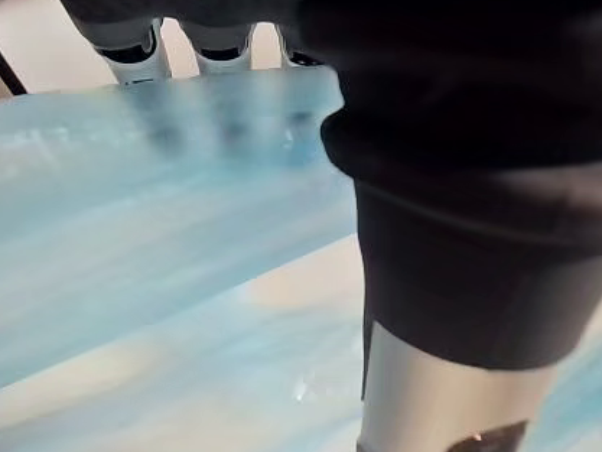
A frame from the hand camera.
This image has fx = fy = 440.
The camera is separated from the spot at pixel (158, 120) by 13.1 centimeters.
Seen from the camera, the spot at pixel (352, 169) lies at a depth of 6.7 centimeters.
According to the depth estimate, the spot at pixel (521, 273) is 6.0 centimeters from the camera.
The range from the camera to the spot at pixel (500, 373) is 6.8 centimeters.
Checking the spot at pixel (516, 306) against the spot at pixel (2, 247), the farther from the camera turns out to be the spot at pixel (2, 247).
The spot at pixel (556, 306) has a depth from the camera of 6.3 centimeters.
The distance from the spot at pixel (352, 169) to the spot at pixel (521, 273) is 2.8 centimeters.
